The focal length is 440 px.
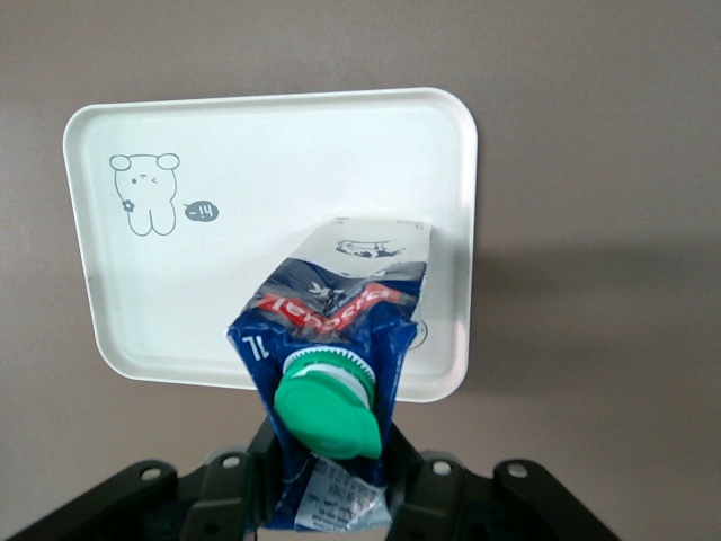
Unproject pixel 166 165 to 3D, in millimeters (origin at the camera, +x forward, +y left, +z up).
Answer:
(326, 148, 80)

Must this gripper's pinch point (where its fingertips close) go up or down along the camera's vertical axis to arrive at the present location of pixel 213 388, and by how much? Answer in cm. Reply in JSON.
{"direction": "down", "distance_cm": 3.8}

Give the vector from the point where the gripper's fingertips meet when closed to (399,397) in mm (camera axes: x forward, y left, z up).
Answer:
(165, -38, -35)

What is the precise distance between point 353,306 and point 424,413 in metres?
0.231

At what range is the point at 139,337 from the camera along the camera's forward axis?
1.201 feet

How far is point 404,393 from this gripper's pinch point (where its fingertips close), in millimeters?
173

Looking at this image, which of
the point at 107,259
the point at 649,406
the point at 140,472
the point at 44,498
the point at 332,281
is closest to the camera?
the point at 140,472

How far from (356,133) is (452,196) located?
3.06 inches

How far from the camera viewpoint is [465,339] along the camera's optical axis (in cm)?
31.1

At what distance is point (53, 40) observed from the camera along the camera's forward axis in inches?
12.75

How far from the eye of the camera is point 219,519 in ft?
0.295

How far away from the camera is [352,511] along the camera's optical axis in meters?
0.123

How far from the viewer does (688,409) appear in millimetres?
301

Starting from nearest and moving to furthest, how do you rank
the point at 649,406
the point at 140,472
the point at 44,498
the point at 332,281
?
the point at 140,472, the point at 332,281, the point at 649,406, the point at 44,498

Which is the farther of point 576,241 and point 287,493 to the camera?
point 576,241

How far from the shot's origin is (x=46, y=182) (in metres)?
0.352

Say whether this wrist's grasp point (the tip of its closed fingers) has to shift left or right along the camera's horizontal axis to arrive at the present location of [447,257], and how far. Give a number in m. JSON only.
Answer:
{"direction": "right", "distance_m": 0.069}

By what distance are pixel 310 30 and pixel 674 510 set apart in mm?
429

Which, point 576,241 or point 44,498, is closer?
point 576,241

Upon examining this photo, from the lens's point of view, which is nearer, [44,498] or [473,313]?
[473,313]

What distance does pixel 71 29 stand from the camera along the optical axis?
12.58 inches

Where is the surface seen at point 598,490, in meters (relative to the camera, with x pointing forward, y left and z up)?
(0.326, -0.178, -0.165)

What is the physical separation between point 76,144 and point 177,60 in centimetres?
10.3

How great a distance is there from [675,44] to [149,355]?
1.426 ft

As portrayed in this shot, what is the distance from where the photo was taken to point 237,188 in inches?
12.61

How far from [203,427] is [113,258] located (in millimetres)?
162

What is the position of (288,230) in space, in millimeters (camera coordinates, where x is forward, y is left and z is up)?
(320, 54, 31)
